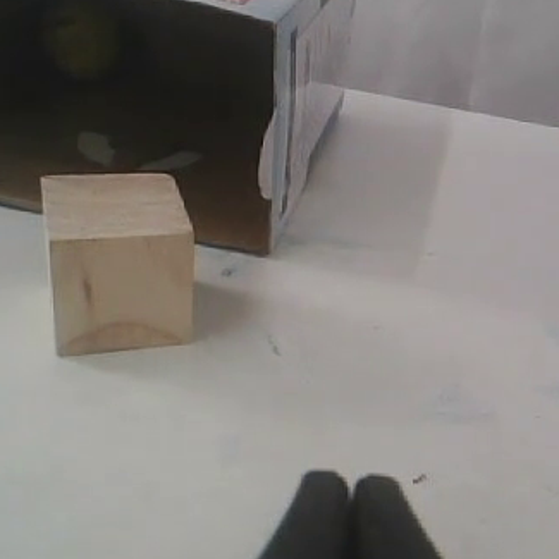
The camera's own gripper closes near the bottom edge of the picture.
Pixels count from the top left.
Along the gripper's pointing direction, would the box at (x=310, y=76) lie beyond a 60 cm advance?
No
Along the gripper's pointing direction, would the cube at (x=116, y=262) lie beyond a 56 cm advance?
No
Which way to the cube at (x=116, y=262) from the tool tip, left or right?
Left
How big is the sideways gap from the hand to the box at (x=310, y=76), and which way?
Left: 1.8 cm
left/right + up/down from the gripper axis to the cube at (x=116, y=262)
Left: 9.7 cm, down: 3.5 cm
